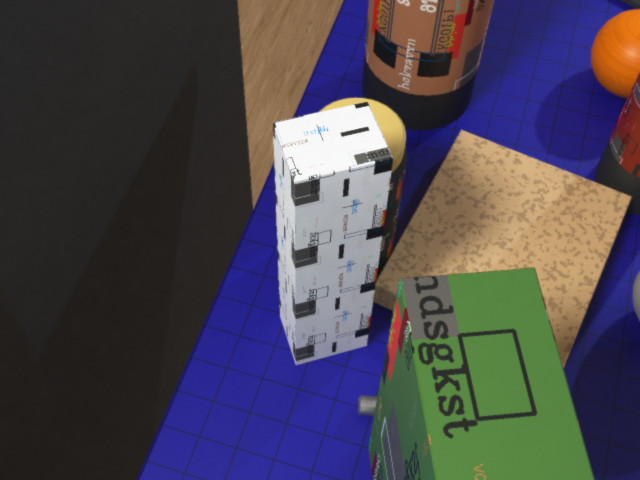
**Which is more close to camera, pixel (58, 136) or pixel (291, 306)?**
Pixel (291, 306).

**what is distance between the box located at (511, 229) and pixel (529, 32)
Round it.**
It comes to 22 centimeters.

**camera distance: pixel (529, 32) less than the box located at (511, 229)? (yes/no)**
No

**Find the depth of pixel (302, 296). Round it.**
The depth is 50 centimeters.

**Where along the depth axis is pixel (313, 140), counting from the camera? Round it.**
It's about 42 centimeters away.

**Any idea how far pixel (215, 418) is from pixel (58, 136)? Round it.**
It's about 28 centimeters.

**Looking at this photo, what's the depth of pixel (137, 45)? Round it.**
That's 80 centimeters.

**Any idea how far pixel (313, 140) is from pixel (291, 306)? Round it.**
Roughly 14 centimeters.

